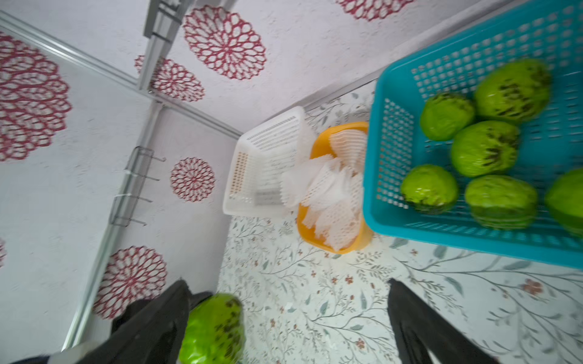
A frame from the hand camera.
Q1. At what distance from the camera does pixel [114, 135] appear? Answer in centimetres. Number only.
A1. 67.8

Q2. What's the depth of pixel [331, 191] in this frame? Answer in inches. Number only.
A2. 15.0

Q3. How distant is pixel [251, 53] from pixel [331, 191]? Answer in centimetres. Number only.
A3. 41.4

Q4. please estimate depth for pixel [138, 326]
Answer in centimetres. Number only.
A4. 6.7

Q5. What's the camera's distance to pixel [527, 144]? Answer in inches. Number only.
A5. 10.8

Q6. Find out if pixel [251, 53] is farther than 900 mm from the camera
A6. No

